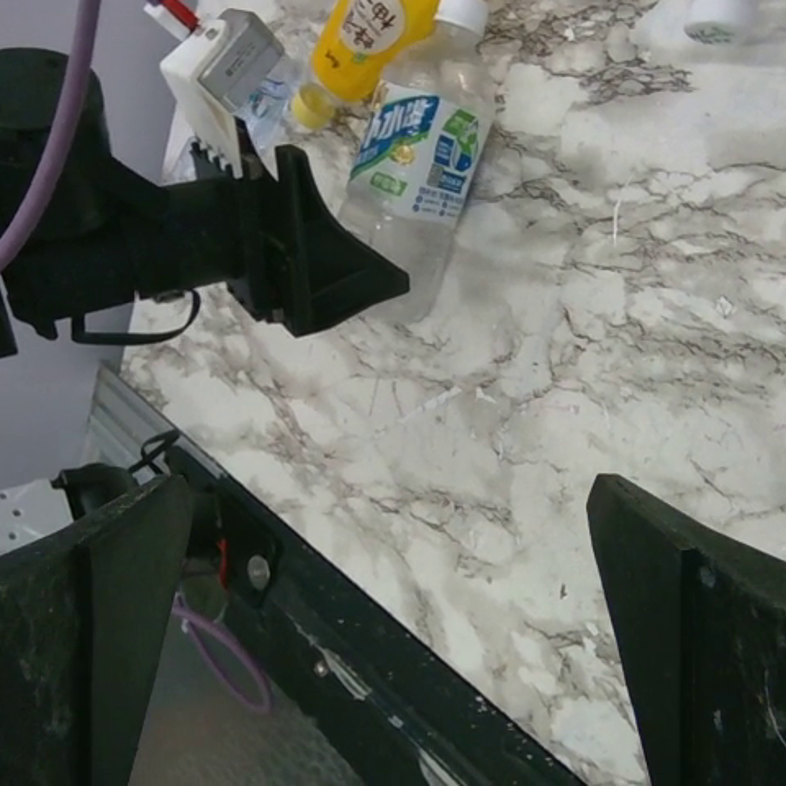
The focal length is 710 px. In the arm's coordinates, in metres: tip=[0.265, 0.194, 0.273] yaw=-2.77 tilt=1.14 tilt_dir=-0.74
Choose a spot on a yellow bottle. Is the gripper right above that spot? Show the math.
Yellow bottle: at (357, 48)
Where the gripper would land: (773, 463)
Error right in the image ≈ -0.229 m
Error up in the image ≈ 0.275 m
Image right, in the arm's axes = (cos(yaw), sin(yaw)) = (cos(-2.77), sin(-2.77)) = (-0.932, -0.363)
Image up, in the arm's axes = (-sin(yaw), cos(yaw)) = (0.363, -0.932)
Move = error right × image right + error up × image up = -0.229 × (-0.932, -0.363) + 0.275 × (0.363, -0.932) = (0.313, -0.173) m
New position = tip + move = (0.265, 0.194) + (0.313, -0.173) = (0.578, 0.021) m
Distance to move = √(0.313² + (-0.173)²) = 0.358 m
Lined up (within 0.02 m)? 0.358 ≥ 0.02, so no
